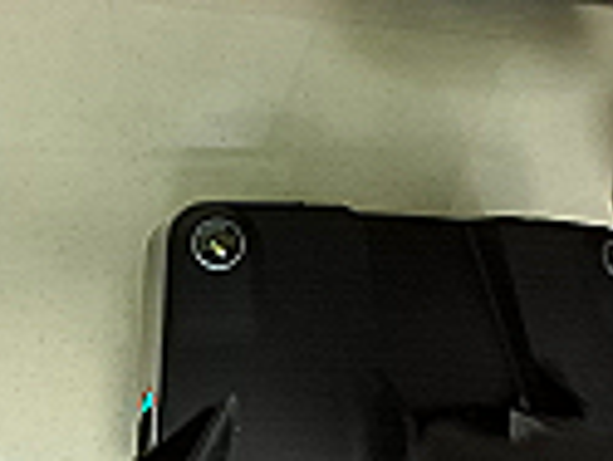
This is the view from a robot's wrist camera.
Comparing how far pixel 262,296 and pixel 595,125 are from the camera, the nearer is pixel 262,296.
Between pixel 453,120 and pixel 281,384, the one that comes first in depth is pixel 281,384.
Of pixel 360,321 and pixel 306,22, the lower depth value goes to pixel 360,321.
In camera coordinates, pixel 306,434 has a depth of 43.1cm.
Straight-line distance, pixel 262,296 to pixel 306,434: 14.1cm.
